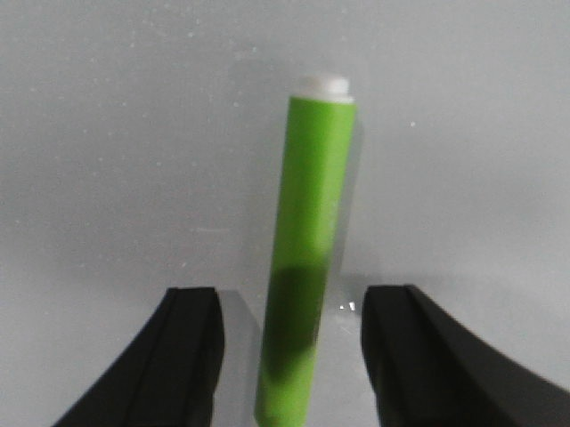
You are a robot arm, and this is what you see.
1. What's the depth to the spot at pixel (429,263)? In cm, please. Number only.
12.1
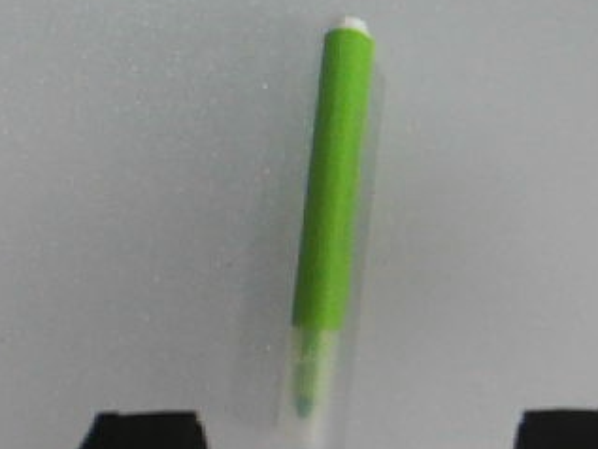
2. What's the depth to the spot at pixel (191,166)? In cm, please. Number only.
30.1
